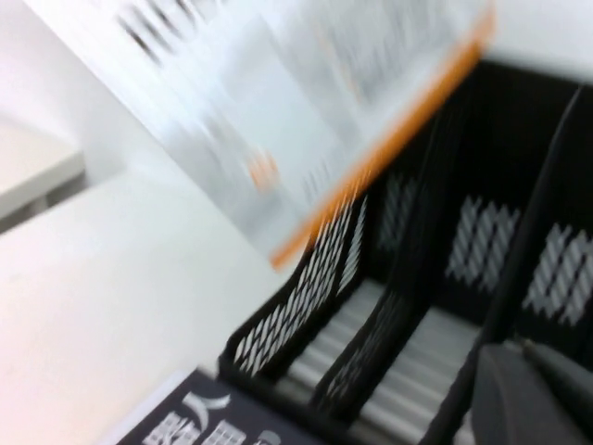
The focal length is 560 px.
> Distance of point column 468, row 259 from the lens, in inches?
22.7 inches
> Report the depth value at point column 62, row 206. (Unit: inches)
28.7 inches
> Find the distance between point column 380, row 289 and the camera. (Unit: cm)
63.6 centimeters
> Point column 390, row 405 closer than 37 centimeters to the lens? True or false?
false
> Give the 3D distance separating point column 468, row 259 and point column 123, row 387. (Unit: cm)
35.8 centimeters
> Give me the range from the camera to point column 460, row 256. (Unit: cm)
58.1 centimeters
